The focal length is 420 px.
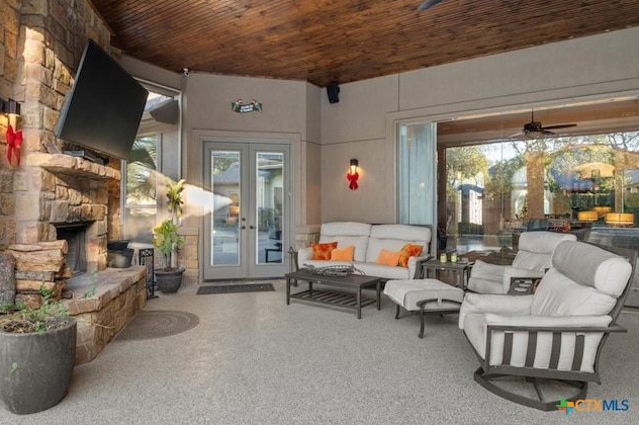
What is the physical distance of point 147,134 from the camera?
647 cm

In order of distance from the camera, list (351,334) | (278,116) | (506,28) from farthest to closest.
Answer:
(278,116)
(506,28)
(351,334)

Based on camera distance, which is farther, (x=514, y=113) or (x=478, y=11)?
(x=514, y=113)

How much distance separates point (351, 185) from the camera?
7195 mm

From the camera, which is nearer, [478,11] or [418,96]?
[478,11]

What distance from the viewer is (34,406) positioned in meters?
2.52

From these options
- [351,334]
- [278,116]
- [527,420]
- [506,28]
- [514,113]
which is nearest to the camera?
[527,420]

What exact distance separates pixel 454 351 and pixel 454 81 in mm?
4167

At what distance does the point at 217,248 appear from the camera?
6.93m

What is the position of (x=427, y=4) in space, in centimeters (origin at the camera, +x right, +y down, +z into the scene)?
(80, -155, 310)

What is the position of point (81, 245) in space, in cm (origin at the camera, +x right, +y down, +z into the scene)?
(-256, 35, 448)

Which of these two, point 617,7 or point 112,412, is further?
point 617,7

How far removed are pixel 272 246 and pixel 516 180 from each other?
414 cm

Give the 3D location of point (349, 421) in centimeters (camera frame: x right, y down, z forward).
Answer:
(18, 123, 245)

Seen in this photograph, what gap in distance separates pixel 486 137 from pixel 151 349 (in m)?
5.68

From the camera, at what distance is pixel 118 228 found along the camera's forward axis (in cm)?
568

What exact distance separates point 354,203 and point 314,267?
1867 millimetres

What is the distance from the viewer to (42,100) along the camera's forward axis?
3.57 m

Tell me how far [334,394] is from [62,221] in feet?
9.57

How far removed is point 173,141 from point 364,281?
399 cm

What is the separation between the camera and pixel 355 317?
15.4ft

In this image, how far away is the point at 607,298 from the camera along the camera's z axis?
2596mm

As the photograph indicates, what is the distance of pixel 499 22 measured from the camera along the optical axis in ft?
16.0
